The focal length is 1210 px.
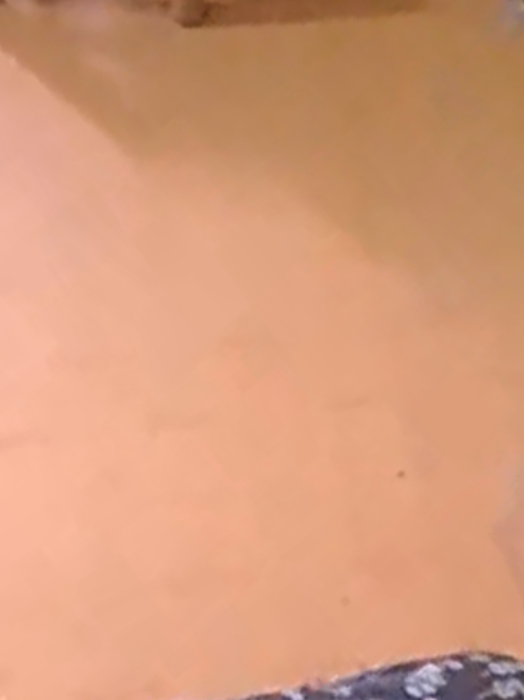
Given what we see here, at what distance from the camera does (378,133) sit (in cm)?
122.2

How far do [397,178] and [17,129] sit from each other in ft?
1.264

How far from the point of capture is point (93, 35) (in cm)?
129.0

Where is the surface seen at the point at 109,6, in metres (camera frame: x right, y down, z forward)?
(-0.164, -0.370, 1.293)

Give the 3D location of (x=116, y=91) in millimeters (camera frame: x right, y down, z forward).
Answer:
(-151, -270, 1256)

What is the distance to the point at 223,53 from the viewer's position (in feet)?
4.152

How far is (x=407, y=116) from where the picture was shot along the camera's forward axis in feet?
4.080

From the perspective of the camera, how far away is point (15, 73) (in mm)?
1235

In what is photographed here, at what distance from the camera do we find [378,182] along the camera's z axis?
120.2 cm

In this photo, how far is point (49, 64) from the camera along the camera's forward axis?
1.283 m

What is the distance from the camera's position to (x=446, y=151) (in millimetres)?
1239

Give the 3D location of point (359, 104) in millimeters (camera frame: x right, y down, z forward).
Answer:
(100, -251, 1228)

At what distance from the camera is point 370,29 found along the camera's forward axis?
1277 millimetres
